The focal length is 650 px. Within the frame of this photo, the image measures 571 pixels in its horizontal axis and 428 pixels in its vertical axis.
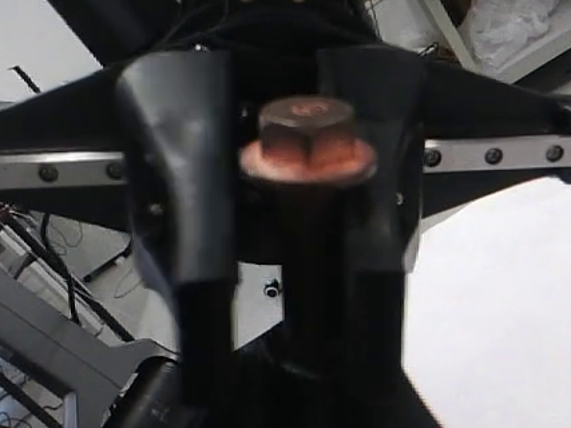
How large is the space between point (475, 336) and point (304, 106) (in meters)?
0.522

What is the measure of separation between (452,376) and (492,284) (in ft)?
0.355

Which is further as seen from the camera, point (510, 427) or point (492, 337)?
point (492, 337)

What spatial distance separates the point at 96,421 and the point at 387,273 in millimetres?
458

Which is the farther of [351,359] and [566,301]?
[566,301]

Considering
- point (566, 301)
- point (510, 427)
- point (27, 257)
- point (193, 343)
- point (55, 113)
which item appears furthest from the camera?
point (27, 257)

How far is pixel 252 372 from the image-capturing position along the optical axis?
109 millimetres

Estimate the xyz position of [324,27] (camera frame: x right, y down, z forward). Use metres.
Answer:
(0.009, -0.043, 0.151)

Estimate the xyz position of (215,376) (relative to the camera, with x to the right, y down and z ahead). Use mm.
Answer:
(-9, 22, 89)

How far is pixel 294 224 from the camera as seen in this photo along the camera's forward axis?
3.61 inches

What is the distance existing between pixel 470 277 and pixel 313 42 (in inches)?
21.09

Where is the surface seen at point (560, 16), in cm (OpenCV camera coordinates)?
(105.4, -75.4, 249.5)

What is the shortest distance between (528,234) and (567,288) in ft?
0.325

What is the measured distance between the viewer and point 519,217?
674 millimetres

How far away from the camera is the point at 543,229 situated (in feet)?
2.078

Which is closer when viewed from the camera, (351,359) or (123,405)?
(351,359)

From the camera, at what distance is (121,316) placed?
360.9cm

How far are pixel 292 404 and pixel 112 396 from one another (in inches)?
17.47

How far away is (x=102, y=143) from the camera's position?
0.502 feet

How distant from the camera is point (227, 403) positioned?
94mm

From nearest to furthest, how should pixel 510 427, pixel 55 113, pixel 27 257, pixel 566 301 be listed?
pixel 55 113, pixel 510 427, pixel 566 301, pixel 27 257

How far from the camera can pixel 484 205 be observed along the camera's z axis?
732 mm

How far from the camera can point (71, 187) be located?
15.8 cm
